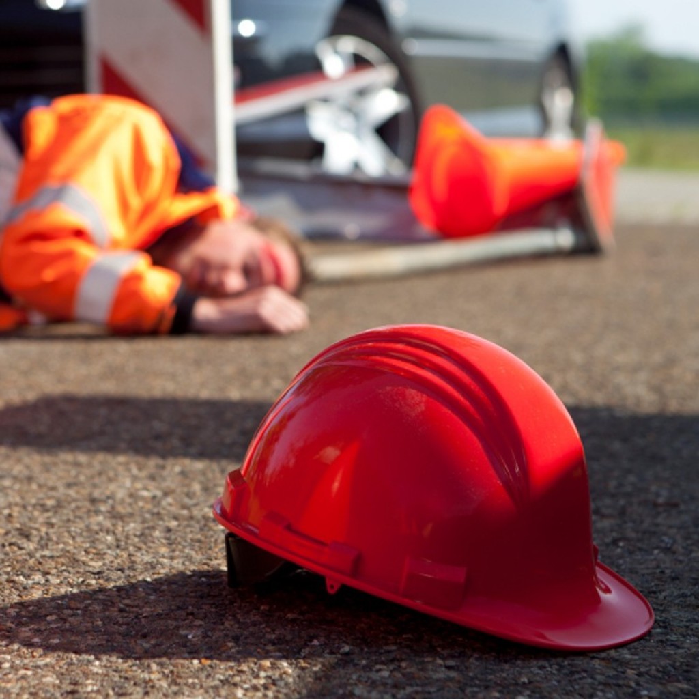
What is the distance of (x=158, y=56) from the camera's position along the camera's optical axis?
566 cm

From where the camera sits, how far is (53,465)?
311 centimetres

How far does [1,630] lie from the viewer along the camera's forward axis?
6.94 ft

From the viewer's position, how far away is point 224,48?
5.62 m

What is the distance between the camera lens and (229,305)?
15.7 feet

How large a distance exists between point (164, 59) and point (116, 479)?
313cm

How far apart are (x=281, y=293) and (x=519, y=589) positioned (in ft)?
9.62

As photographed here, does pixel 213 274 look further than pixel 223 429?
Yes

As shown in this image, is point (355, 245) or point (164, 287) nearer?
point (164, 287)

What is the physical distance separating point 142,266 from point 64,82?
2457mm

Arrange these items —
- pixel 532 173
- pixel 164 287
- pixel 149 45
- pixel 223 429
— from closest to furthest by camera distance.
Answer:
1. pixel 223 429
2. pixel 164 287
3. pixel 149 45
4. pixel 532 173

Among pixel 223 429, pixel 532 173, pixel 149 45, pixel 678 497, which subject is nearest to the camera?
pixel 678 497

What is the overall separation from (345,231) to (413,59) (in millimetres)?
1380

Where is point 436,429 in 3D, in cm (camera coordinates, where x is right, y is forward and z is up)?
(14, 207, -13)

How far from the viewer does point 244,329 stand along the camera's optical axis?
15.7 feet

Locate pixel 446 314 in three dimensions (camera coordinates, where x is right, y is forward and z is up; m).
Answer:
(0.43, 5.47, 0.15)

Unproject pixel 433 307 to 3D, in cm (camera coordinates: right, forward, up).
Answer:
(38, 565, 19)

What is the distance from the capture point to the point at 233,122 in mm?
6953

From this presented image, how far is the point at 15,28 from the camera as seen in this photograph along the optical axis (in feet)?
20.9

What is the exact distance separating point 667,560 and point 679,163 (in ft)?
71.5

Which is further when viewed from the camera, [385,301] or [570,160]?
[570,160]

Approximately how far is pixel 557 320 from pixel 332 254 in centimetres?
176

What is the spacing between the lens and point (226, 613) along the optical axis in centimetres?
221
